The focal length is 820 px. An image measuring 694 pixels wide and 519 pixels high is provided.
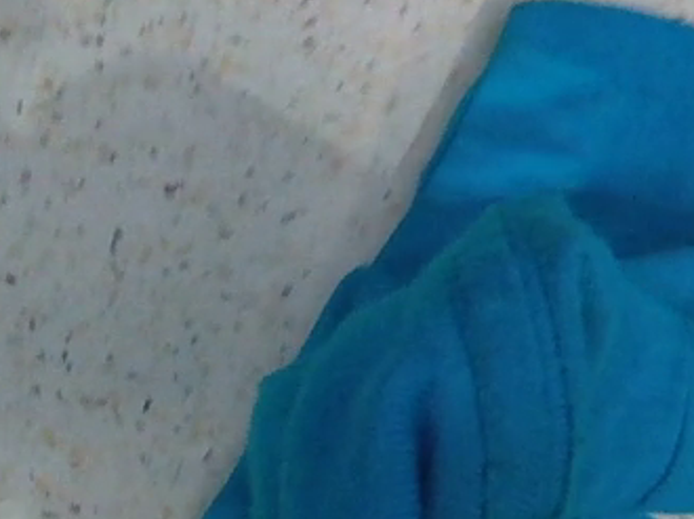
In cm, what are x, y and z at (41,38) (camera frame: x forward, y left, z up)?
(21.4, 7.8, 5.6)

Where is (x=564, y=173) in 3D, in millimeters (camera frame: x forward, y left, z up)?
(198, -52, 20)

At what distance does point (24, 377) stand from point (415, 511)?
0.147m

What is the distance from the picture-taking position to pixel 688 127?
0.200 meters

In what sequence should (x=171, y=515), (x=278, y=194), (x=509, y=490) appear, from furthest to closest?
1. (x=278, y=194)
2. (x=171, y=515)
3. (x=509, y=490)

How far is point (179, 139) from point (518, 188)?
83mm

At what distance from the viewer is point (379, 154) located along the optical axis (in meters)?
0.203

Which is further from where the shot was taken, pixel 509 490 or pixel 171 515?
pixel 171 515

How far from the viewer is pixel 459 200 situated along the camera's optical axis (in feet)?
0.638

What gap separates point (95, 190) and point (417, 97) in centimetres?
8.2

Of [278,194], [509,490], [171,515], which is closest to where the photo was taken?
[509,490]

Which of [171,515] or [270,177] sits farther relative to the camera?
[270,177]

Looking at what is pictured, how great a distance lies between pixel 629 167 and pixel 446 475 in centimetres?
15.2

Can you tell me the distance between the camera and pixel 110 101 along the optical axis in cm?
20.8

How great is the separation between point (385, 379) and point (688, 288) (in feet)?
0.452

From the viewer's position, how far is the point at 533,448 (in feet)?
0.221

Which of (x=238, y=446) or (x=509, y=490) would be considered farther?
(x=238, y=446)

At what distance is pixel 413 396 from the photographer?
0.218 ft

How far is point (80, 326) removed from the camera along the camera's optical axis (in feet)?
0.627

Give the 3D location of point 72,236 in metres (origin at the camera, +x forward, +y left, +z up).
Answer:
(0.198, 0.066, 0.005)

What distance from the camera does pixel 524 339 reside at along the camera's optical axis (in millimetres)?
69

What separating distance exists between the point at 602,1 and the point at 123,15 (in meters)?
0.124

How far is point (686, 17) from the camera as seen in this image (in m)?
0.213
